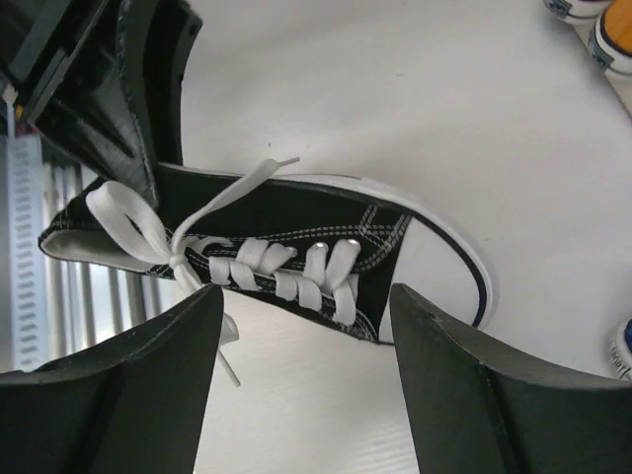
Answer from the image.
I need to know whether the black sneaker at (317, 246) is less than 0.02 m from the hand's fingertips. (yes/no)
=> no
